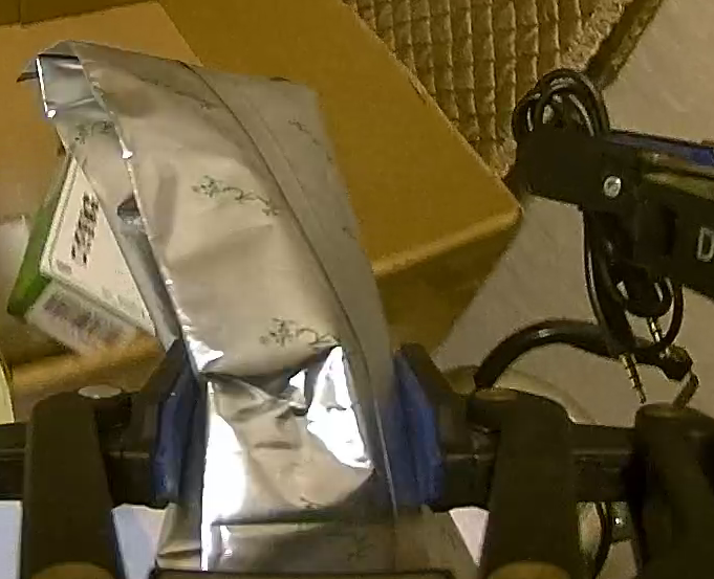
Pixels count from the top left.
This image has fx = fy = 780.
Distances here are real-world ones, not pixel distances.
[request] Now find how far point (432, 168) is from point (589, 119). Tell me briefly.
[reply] 14.7 centimeters or so.
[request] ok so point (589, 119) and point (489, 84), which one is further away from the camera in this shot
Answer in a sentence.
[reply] It's point (489, 84).
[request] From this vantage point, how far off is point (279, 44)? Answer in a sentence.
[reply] I'd say 42.3 centimeters.
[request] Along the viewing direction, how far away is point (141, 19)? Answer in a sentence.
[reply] The camera is 51.7 centimeters from point (141, 19).
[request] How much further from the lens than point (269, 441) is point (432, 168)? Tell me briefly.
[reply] About 24.3 centimeters further away.
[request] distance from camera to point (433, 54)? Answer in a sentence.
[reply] The camera is 85.0 centimeters from point (433, 54).
